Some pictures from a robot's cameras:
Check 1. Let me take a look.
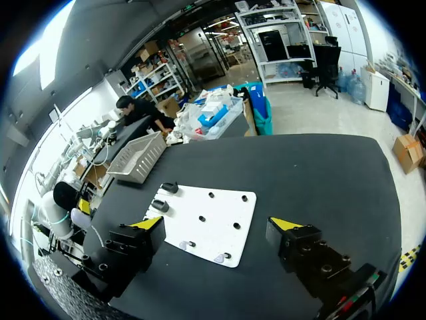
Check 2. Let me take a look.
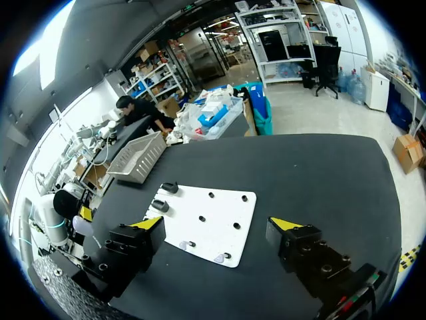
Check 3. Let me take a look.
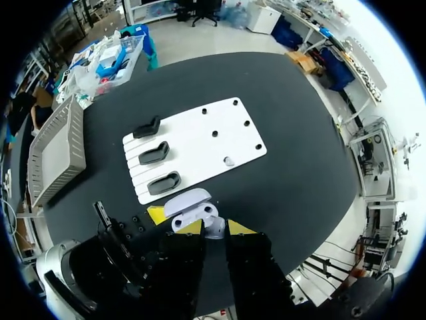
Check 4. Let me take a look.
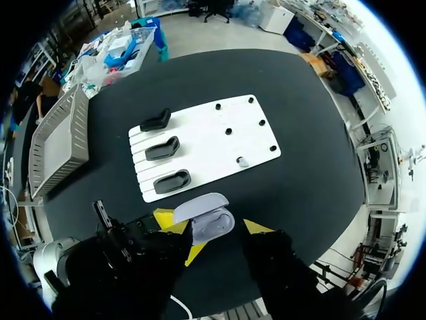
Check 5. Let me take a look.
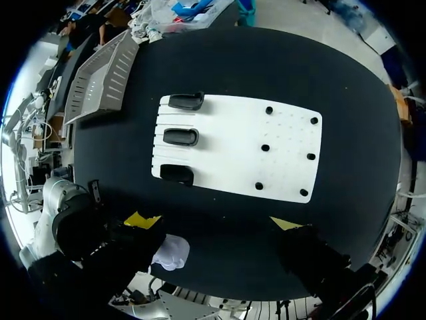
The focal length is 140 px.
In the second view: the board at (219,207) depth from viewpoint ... 11.6 in
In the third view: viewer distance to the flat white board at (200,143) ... 11.4 in
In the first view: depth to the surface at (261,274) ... 7.0 in
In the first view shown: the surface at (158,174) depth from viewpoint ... 19.4 in
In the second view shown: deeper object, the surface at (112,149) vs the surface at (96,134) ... The surface at (112,149)
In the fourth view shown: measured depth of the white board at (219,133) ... 10.8 in
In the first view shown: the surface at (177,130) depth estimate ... 39.9 in
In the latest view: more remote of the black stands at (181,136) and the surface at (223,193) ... The surface at (223,193)
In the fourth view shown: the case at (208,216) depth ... 4.6 in
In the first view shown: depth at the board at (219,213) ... 11.3 in
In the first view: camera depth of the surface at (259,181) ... 12.1 in
